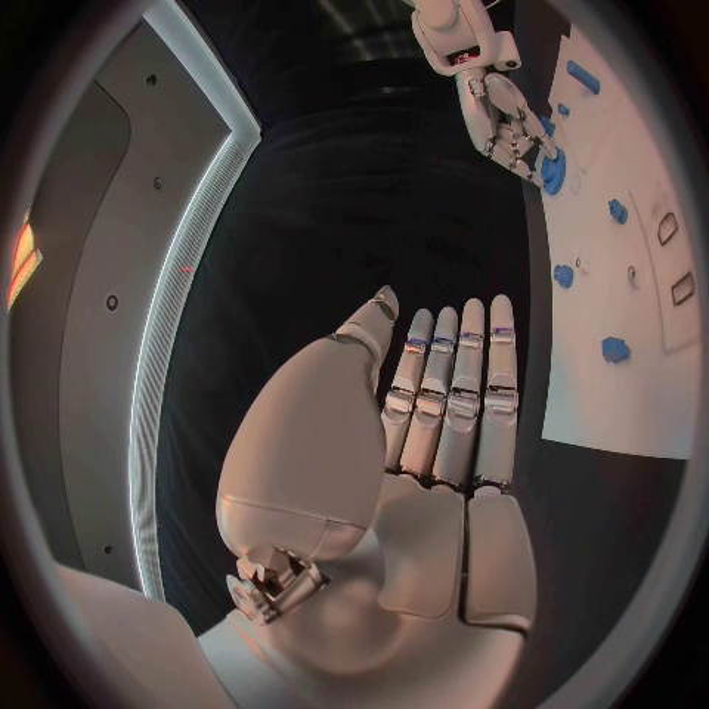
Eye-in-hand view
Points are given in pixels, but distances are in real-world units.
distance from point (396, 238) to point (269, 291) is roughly 20.5 in
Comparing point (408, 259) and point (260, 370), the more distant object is point (260, 370).
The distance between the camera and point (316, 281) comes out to 27.3 in.
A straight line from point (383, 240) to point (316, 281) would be 10.3 in long.
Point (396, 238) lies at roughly 24.5 in from the camera.
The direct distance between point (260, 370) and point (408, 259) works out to 24.3 in.
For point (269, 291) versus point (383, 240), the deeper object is point (269, 291).
